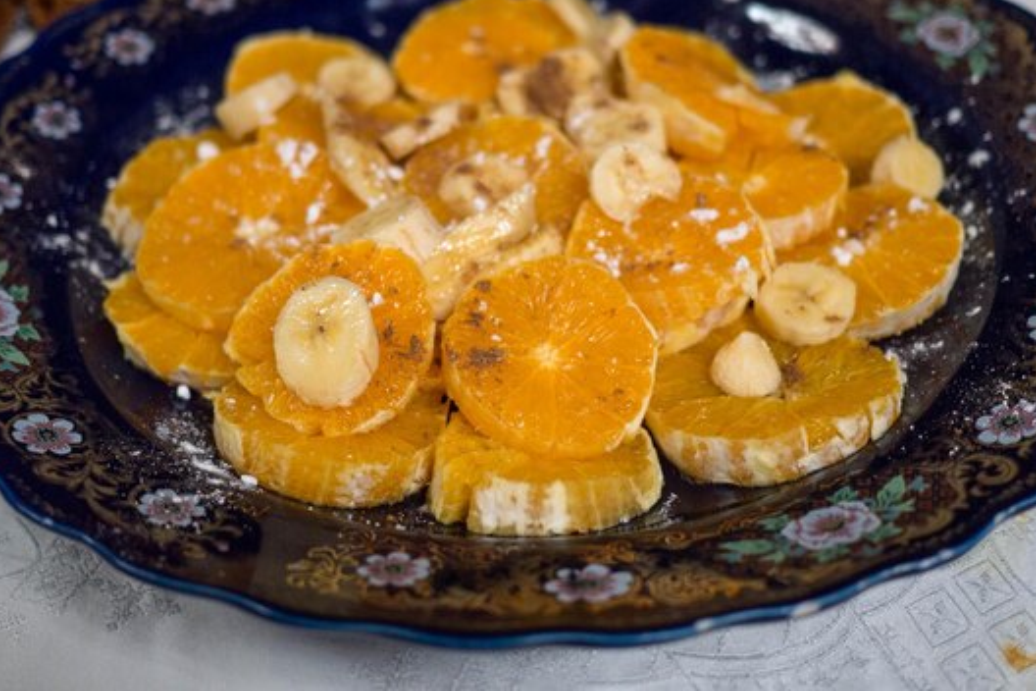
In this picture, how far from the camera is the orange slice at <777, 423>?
Around 62.6 cm.
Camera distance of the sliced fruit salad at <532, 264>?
The sliced fruit salad at <532, 264> sits about 65.8 cm away.
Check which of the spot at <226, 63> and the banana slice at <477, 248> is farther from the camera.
The spot at <226, 63>, I'd say.
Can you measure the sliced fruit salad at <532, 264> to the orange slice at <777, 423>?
It's about 8.5 cm.
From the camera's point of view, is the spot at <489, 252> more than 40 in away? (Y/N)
N.
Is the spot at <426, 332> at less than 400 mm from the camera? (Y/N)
N.
